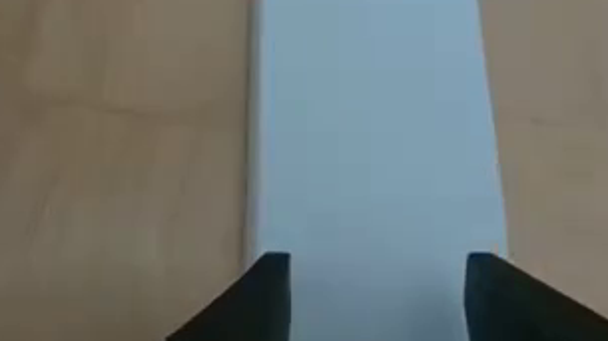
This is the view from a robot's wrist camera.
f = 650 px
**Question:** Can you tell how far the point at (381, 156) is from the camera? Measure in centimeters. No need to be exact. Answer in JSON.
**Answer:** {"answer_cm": 13}

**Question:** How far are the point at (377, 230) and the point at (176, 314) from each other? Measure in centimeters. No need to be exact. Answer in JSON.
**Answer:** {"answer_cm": 4}

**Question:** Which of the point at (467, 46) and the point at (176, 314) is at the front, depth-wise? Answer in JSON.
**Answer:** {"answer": "point at (176, 314)"}

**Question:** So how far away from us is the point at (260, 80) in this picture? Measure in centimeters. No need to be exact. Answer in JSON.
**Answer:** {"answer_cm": 13}

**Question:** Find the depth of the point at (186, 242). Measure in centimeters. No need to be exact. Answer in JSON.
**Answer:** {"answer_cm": 11}

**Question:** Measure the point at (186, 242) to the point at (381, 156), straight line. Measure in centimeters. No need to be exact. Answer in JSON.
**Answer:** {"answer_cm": 4}

